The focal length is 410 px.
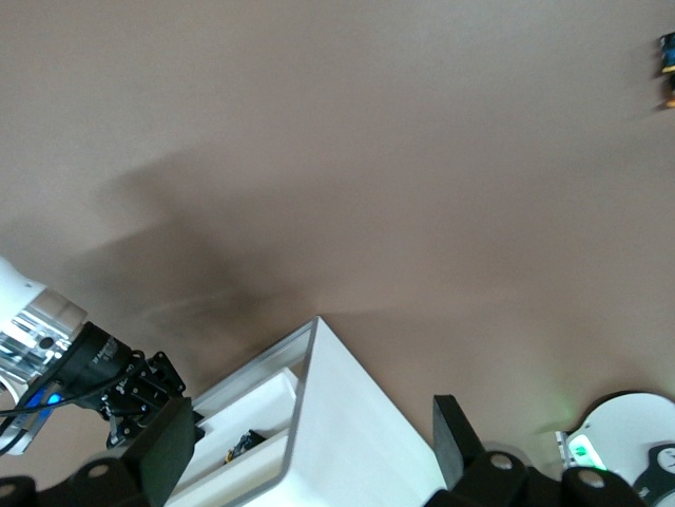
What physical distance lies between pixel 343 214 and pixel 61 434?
0.650 m

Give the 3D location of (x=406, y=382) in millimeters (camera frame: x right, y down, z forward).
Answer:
(103, 197, 631)

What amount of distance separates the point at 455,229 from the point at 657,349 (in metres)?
0.354

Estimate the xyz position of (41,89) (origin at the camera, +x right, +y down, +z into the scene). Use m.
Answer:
(-0.373, -0.207, 0.506)

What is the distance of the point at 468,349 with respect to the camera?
1.976 feet

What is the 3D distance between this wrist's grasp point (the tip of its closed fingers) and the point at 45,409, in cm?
36.6

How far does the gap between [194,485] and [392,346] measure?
1.023 ft

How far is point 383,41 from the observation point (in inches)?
18.26

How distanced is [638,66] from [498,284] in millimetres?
300

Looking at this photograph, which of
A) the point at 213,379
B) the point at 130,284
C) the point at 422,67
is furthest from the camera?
the point at 213,379

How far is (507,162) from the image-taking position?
1.651 feet

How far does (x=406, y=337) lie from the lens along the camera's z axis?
0.602 meters

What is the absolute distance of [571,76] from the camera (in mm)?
464

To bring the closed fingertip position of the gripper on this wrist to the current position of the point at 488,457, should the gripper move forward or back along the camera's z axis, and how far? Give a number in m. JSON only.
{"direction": "back", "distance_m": 0.057}

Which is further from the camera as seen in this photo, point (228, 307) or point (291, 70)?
point (228, 307)

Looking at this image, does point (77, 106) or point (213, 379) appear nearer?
point (77, 106)

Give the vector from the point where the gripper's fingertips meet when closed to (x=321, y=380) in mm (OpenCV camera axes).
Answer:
(-11, 86, 309)

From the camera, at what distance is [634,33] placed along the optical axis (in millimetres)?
445

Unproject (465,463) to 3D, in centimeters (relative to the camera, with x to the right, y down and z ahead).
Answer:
(3.5, 5.8, 11.2)

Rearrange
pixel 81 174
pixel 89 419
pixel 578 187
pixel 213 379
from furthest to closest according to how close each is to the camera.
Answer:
pixel 89 419 > pixel 213 379 > pixel 81 174 > pixel 578 187

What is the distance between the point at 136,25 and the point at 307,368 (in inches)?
17.56

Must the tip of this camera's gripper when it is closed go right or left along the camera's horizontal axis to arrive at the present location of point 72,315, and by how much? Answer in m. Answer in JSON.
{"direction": "left", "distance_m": 0.265}

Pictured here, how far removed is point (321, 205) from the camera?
0.538 m

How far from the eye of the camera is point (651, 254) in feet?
1.754

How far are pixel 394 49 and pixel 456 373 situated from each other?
1.501ft

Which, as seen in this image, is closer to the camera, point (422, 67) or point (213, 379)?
point (422, 67)

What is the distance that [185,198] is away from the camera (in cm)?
54.5
